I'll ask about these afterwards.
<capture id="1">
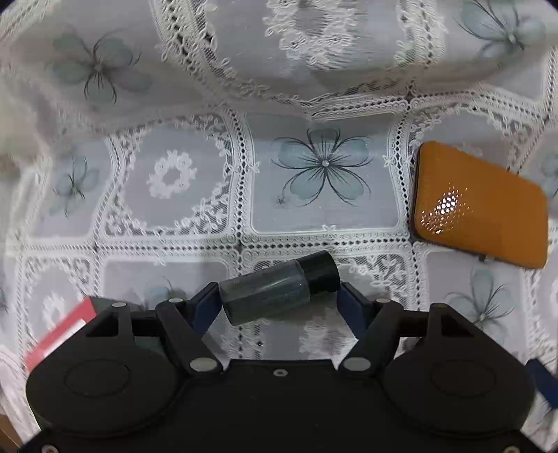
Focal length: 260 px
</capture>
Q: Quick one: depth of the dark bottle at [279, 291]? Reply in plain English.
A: The picture puts the dark bottle at [279, 291] at a depth of 12.3cm.
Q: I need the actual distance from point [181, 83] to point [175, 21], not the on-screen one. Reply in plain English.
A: A string stretched from point [181, 83] to point [175, 21] would measure 4.1cm.
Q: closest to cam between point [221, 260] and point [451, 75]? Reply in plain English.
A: Between point [221, 260] and point [451, 75], the lens is nearest to point [451, 75].
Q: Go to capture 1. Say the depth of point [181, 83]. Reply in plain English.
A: Point [181, 83] lies at roughly 12.2cm from the camera.
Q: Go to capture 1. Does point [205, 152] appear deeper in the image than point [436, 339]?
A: yes
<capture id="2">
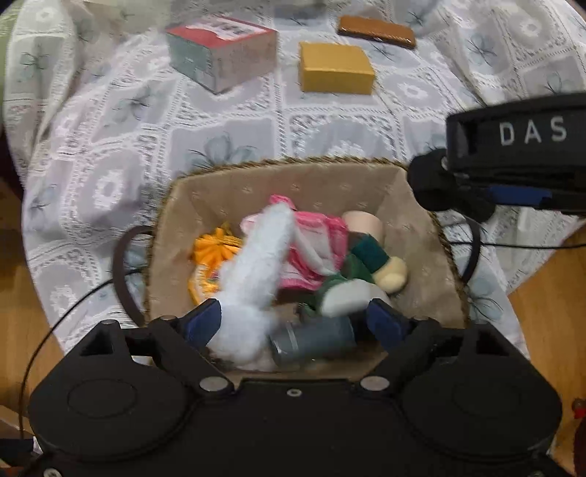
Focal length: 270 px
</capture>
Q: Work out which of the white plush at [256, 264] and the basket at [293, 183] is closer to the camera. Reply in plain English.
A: Looking at the white plush at [256, 264] and the basket at [293, 183], what sits nearer the lens is the white plush.
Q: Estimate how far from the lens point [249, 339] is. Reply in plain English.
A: Seen from the camera, point [249, 339] lies at a depth of 15.2cm.
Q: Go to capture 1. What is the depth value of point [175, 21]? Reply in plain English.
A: From the lens, point [175, 21] is about 8.4cm away.
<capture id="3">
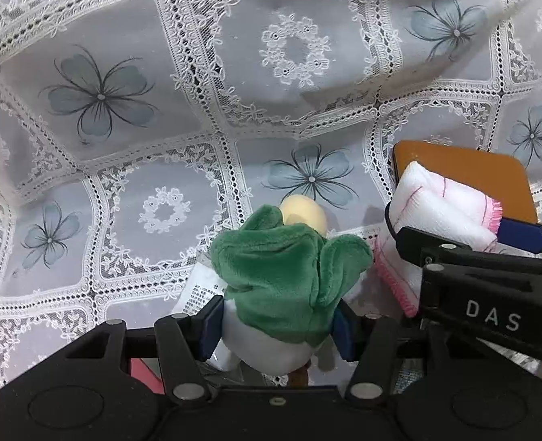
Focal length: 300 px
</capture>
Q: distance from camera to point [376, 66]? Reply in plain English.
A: The camera is separated from point [376, 66] by 16.7cm.
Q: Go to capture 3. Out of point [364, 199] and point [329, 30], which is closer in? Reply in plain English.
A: Of point [364, 199] and point [329, 30], the one in front from the camera's view is point [329, 30].
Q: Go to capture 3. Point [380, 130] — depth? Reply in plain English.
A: Point [380, 130] lies at roughly 22.7cm from the camera.
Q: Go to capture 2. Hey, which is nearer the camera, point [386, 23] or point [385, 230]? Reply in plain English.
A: Between point [386, 23] and point [385, 230], the one that comes first in depth is point [385, 230].
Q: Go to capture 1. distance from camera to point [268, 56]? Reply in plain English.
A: From where the picture was taken, point [268, 56] is about 10.5cm away.
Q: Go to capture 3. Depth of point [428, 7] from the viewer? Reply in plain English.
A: The range from the camera to point [428, 7] is 14.2cm.
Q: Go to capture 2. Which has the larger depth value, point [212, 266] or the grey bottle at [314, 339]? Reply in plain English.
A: When point [212, 266] and the grey bottle at [314, 339] are compared by camera distance, the farther is point [212, 266].
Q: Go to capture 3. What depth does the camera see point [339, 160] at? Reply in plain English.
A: Point [339, 160] sits 24.2cm from the camera.
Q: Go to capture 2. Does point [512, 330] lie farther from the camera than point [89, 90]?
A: no
